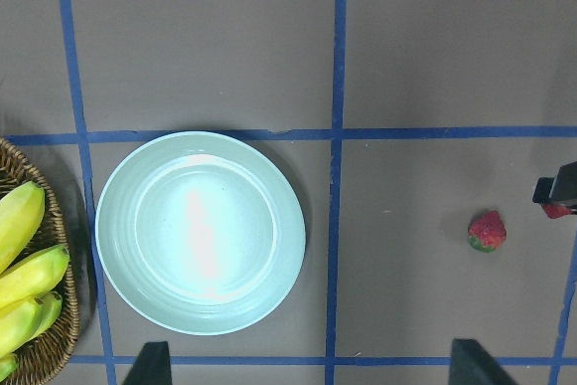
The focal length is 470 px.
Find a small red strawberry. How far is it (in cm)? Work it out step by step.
Pixel: (488, 233)
Endpoints: (469, 242), (503, 225)
Apparent size = √((503 − 469)² + (242 − 225)²) = 38 px
True size ≈ 3.4 cm
Distance = focal length × true size ÷ apparent size = 470 × 3.4 ÷ 38 = 42.1 cm
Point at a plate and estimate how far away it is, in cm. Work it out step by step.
Pixel: (201, 229)
Endpoints: (125, 158), (274, 307)
Apparent size = √((274 − 125)² + (307 − 158)²) = 211 px
True size ≈ 19.5 cm
Distance = focal length × true size ÷ apparent size = 470 × 19.5 ÷ 211 = 43.4 cm
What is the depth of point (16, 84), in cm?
42.4
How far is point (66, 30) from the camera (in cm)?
41.0
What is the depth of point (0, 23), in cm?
41.0
